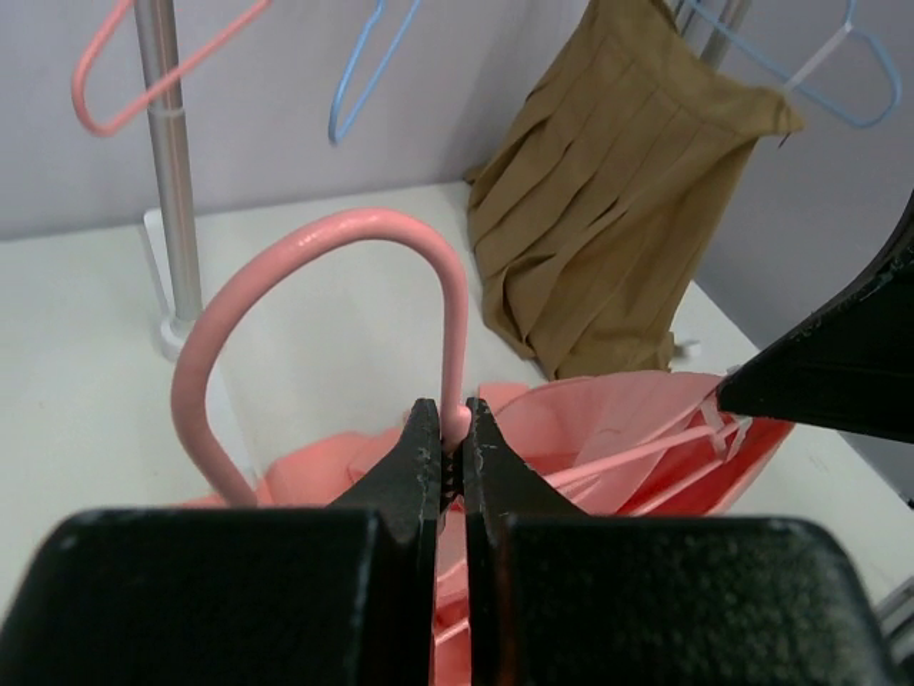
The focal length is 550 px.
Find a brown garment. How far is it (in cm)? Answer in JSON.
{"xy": [597, 203], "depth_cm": 60.0}
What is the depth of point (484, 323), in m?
0.674
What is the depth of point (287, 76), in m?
0.618
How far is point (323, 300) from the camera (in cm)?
64.2
